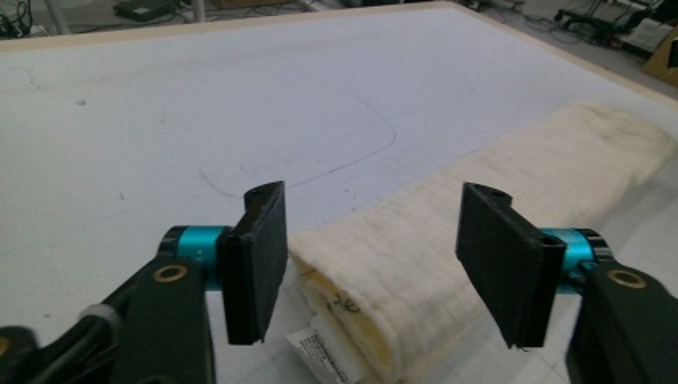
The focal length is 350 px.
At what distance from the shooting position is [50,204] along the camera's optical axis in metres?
0.176

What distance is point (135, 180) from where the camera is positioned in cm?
19.6

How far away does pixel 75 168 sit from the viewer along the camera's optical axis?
19.5 centimetres

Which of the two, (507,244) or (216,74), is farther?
(216,74)

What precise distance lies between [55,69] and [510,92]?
400 mm

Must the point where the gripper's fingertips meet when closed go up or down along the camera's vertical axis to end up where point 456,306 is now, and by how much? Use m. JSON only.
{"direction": "down", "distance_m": 0.039}

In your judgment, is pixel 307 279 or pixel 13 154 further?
pixel 13 154

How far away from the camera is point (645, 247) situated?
21.6 cm

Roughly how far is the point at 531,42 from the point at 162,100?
19.31 inches

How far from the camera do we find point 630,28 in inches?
108.93

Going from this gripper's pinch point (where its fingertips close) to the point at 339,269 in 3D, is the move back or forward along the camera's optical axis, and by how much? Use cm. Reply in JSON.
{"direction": "forward", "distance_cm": 3.1}

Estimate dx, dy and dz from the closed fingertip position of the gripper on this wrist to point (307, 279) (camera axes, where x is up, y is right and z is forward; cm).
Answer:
(-3.1, -2.3, 3.9)

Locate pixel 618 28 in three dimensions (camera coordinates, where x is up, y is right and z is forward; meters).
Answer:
(1.310, 2.224, 2.750)

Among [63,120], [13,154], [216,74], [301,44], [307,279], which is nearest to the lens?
[307,279]

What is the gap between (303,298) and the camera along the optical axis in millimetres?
160

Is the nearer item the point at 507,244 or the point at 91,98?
the point at 507,244

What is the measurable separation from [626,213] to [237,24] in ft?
1.279

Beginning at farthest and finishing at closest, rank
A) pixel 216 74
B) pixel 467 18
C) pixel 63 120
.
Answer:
pixel 467 18 → pixel 216 74 → pixel 63 120

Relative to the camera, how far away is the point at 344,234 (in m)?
0.168

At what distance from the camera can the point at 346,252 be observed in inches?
6.13

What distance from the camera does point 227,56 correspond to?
31.6 cm

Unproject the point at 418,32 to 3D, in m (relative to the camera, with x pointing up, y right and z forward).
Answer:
(0.200, 0.099, 0.434)

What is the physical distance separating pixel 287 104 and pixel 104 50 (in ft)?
0.555

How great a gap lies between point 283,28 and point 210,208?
10.76 inches

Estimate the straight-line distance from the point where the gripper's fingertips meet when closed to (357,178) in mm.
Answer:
111

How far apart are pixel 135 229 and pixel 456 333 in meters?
0.158

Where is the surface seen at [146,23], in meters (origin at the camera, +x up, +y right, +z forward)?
(0.894, -1.021, 1.822)
